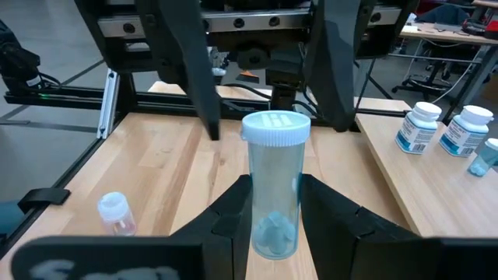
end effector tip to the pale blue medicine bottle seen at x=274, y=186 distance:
1.2 cm
